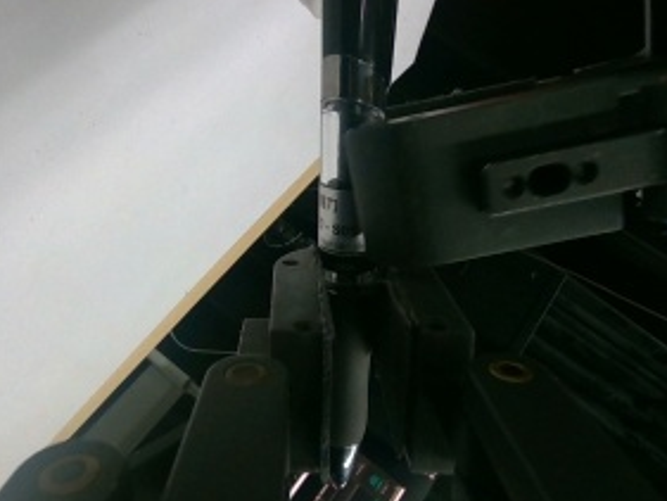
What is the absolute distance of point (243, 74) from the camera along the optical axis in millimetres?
328

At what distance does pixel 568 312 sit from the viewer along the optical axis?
7.388 feet

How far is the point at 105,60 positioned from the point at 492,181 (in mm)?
212

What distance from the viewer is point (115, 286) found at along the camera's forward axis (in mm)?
347

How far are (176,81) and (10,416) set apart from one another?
0.25m

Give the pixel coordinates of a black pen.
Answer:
(335,157)

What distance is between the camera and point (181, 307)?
53.0 centimetres

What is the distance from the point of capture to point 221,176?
0.39m

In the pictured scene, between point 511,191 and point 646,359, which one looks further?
point 646,359

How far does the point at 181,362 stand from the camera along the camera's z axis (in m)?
1.74

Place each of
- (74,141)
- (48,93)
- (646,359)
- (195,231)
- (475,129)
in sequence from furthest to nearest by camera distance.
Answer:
(646,359)
(195,231)
(74,141)
(48,93)
(475,129)

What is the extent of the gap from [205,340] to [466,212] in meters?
1.82

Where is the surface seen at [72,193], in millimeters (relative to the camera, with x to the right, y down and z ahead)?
(-132, -29, 254)

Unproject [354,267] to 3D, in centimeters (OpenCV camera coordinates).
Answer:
(0.3, 0.3, 8.7)

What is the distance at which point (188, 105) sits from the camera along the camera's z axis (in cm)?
29.8

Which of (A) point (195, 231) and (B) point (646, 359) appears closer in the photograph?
(A) point (195, 231)

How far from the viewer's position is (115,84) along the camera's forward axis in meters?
0.23
